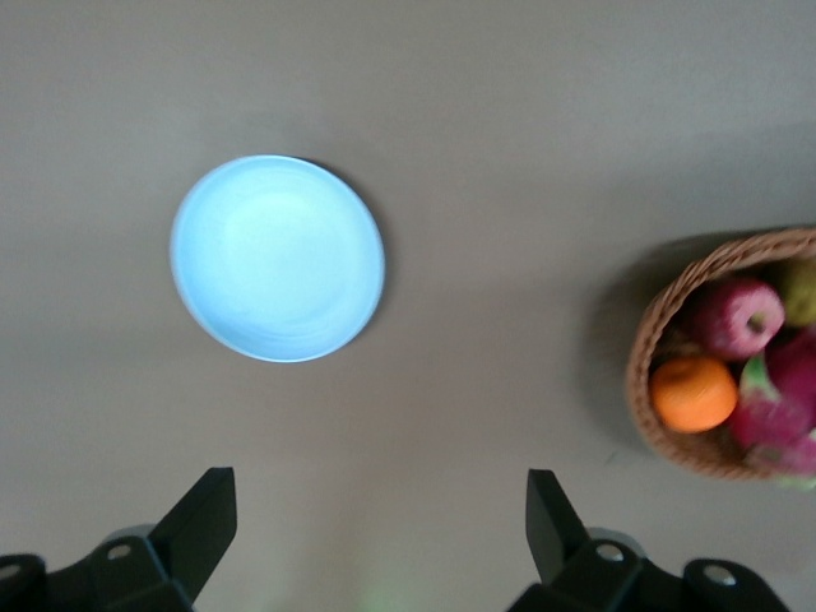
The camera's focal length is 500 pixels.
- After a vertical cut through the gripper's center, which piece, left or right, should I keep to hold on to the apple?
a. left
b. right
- b
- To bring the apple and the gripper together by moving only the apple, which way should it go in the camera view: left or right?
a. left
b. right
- a
